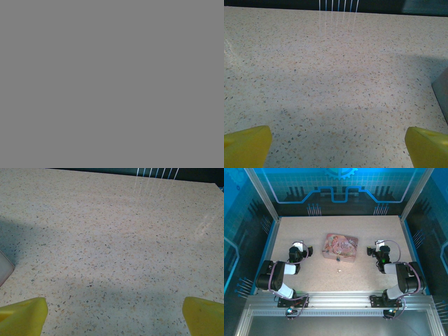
**How far forward must the end effector still travel before its fingertips draw even with the tin located at <442, 92>?
(A) 0.07 metres
(B) 0.11 metres
(C) 0.29 metres
(D) 0.18 metres**
(B)

**Is the tin located at <442, 92> left or right of the gripper, and by how much?
(A) 0.16 metres to the right
(B) 0.16 metres to the left**
(A)

